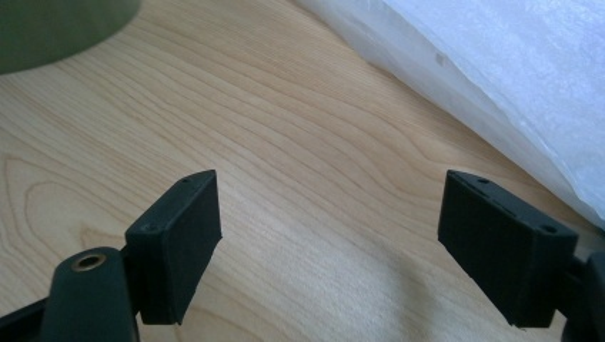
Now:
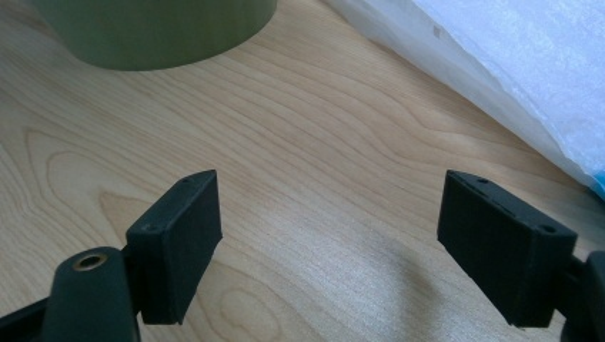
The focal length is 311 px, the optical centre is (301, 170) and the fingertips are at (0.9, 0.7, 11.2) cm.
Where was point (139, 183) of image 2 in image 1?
[124, 219]
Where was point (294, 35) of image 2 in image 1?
[291, 56]
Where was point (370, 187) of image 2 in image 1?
[371, 226]
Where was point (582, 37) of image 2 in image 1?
[586, 64]
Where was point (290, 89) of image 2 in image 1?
[287, 115]
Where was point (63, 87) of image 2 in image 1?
[48, 109]
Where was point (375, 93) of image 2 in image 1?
[376, 121]
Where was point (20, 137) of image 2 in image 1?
out of view
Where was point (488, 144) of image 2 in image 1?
[494, 179]
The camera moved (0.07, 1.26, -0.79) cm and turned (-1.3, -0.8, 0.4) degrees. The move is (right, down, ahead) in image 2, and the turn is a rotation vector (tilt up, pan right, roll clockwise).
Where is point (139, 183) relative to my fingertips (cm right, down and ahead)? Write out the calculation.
Same point in image 1: (124, 219)
Lens distortion: small
Without the rotation = (124, 219) rotated by (1.3, 0.8, -0.4) degrees = (131, 213)
Disparity in y = 213 - 183 = 30 px
Pixels from centre = 213 - 170 = 43 px
Depth = (focal length · move down - pixels from centre · move ahead) / disparity = (311 · 1.26 - 43 · (-0.79)) / 30 = (391.86 - (-33.97)) / 30 = 425.83 / 30 = 14.2 cm
Right of the camera = (x - centre x) · depth / focal length = (139 - 301) · 14.2 / 311 = -7.4 cm
Down from the camera = (y - centre y) · depth / focal length = (183 - 170) · 14.2 / 311 = 0.6 cm
Offset = (right, down, depth) - fingertips = (-7.4, 0.6, 14.2) - (0.9, 0.7, 11.2) = (-8.3, -0.1, 3.0) cm
Would the fingertips close on that exact spot? no
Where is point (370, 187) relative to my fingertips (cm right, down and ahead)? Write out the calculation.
Same point in image 1: (371, 226)
Lens distortion: small
Without the rotation = (371, 226) rotated by (1.3, 0.8, -0.4) degrees = (376, 218)
Disparity in y = 218 - 187 = 31 px
Pixels from centre = 218 - 170 = 48 px
Depth = (focal length · move down - pixels from centre · move ahead) / disparity = (311 · 1.26 - 48 · (-0.79)) / 31 = (391.86 - (-37.92)) / 31 = 429.78 / 31 = 13.9 cm
Right of the camera = (x - centre x) · depth / focal length = (370 - 301) · 13.9 / 311 = 3.1 cm
Down from the camera = (y - centre y) · depth / focal length = (187 - 170) · 13.9 / 311 = 0.8 cm
Offset = (right, down, depth) - fingertips = (3.1, 0.8, 13.9) - (0.9, 0.7, 11.2) = (2.2, 0.1, 2.7) cm
Would the fingertips close on that exact spot? no
